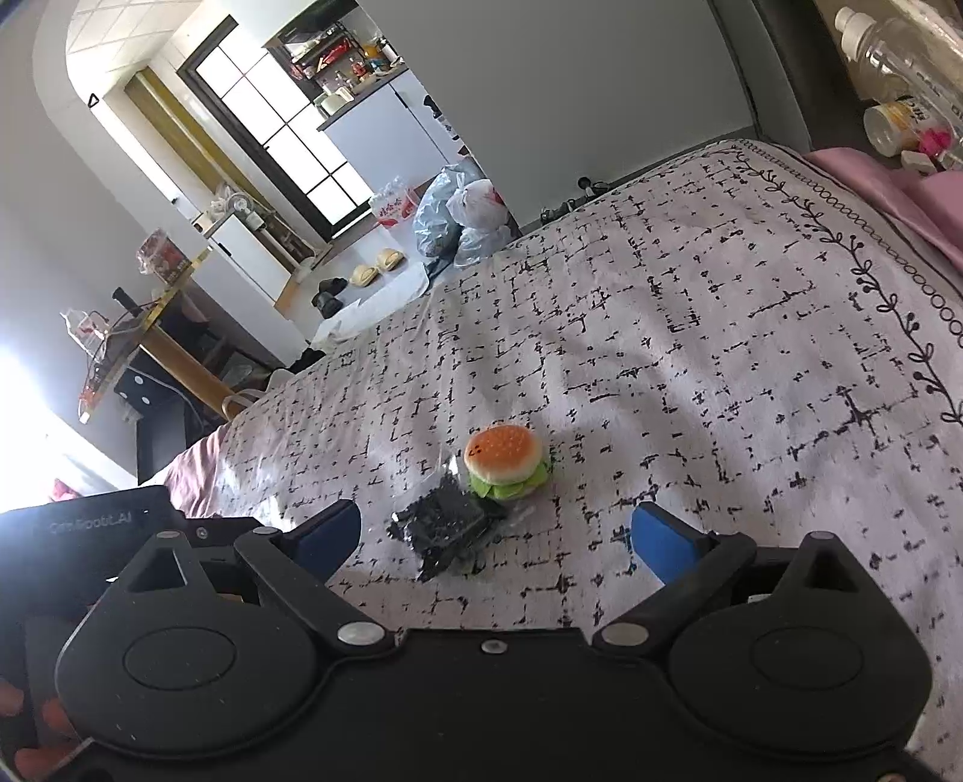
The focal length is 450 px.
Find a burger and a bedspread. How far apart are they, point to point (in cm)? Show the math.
Burger: at (506, 462), depth ≈ 26.8 cm
Bedspread: at (727, 343), depth ≈ 25.7 cm
Offset in the image plane ≈ 15.9 cm
Depth offset = 26.8 - 25.7 = 1.1 cm
Distance = sqrt(offset in the image plane^2 + depth offset^2) = sqrt(15.9^2 + 1.1^2) = 15.9 cm
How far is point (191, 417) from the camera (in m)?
1.22
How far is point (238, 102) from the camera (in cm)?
224.8
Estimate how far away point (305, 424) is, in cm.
52.1
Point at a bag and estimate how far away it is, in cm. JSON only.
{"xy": [476, 207], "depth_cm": 138.0}
